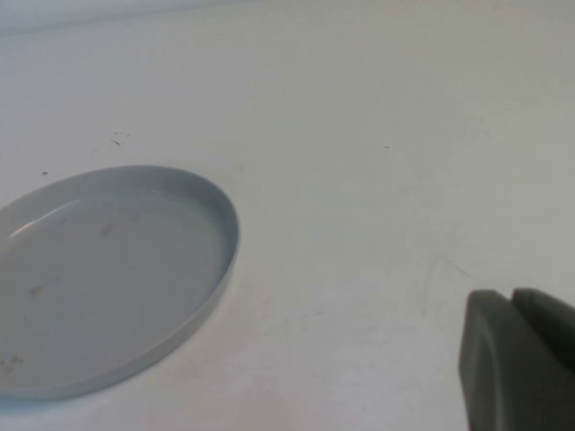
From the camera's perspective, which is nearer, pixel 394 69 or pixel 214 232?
pixel 214 232

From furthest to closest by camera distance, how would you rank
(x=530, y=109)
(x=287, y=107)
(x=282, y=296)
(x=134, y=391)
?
(x=287, y=107) → (x=530, y=109) → (x=282, y=296) → (x=134, y=391)

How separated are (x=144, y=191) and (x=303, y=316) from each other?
171 millimetres

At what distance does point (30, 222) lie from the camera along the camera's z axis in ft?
1.327

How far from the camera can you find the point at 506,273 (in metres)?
0.322

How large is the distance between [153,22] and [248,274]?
0.519 meters

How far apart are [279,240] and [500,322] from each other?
273 millimetres

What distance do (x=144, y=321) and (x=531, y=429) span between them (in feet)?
0.920

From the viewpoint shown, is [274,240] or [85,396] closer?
[85,396]

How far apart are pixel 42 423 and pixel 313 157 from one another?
26.0 cm

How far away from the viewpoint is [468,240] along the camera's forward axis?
348mm

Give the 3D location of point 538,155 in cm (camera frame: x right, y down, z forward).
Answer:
(17.7, -4.2, 40.9)

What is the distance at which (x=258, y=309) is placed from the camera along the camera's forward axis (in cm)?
32.3

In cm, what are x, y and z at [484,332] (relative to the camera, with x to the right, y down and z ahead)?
(3.6, 2.1, 10.5)

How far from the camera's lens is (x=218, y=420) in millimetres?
270

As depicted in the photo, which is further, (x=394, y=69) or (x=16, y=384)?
(x=394, y=69)

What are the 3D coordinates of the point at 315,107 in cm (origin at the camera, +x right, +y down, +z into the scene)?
(2.4, -9.5, 50.9)

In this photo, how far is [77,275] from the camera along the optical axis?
36.1 cm

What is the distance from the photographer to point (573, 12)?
60.8 centimetres

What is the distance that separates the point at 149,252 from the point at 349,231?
0.422 ft

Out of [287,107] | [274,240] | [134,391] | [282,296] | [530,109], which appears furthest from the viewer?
[287,107]

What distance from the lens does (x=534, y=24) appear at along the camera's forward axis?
0.596m

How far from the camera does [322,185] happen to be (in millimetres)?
412
